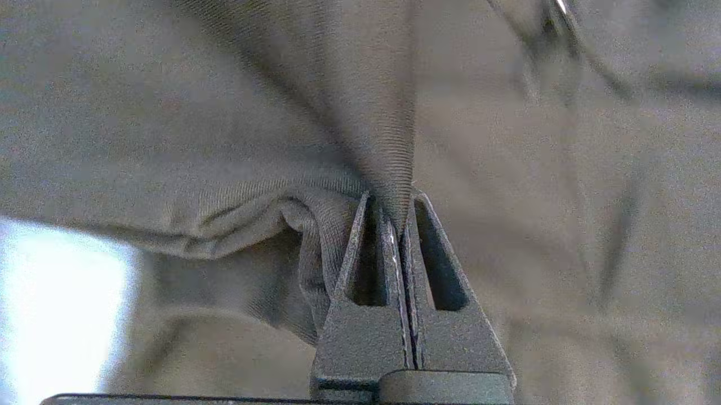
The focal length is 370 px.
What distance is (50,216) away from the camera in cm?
18.6

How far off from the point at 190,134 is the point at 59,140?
0.07 meters

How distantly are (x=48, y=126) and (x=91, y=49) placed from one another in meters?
0.05

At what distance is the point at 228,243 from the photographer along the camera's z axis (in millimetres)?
188

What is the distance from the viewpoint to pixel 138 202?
0.18 metres

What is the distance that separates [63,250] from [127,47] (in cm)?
11.4

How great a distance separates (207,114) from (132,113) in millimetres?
39

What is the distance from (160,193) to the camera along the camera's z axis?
0.607 feet

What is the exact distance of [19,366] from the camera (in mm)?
196

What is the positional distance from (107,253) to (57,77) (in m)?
0.10

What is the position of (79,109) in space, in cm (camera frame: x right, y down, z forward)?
(-14.5, -5.3, 19.0)

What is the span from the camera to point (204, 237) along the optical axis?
18.5 centimetres

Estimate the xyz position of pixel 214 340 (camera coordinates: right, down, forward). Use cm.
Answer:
(-8.1, 7.3, 20.6)

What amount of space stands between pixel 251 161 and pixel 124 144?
0.07m

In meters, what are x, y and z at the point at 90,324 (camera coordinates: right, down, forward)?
(-0.148, 0.063, 0.202)

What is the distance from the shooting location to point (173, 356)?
20.5 cm

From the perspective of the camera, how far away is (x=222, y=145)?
0.19 metres

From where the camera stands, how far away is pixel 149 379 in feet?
0.67
